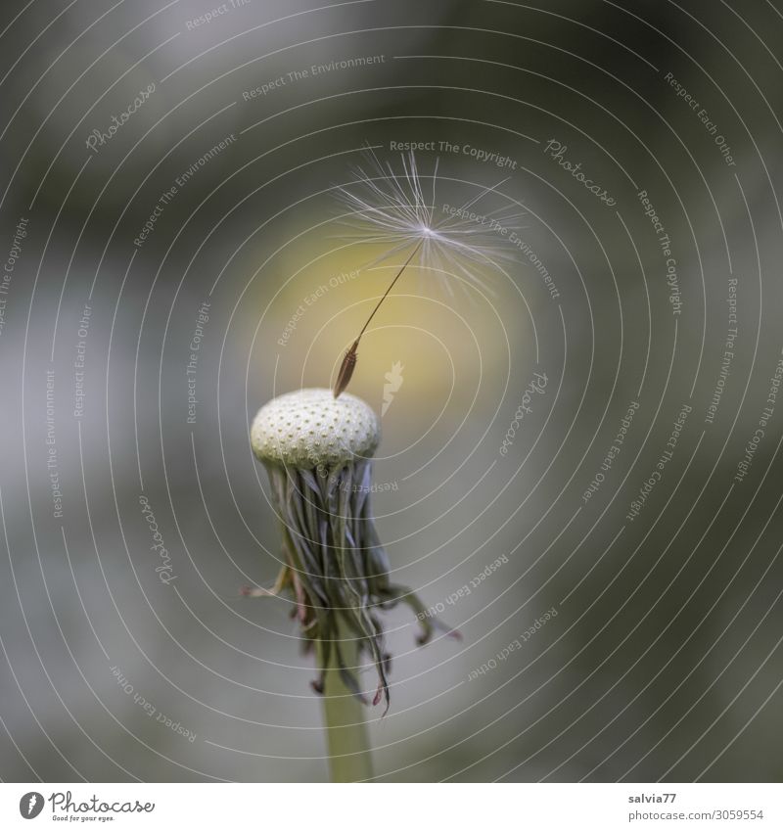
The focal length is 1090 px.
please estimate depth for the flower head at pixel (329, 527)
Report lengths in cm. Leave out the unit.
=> 7.8
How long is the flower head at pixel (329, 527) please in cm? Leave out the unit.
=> 2.3
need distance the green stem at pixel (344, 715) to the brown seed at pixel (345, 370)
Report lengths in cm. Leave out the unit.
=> 2.7
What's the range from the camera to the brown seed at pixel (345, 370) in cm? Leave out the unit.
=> 8.3
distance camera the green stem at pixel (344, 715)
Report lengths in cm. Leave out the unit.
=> 8.4
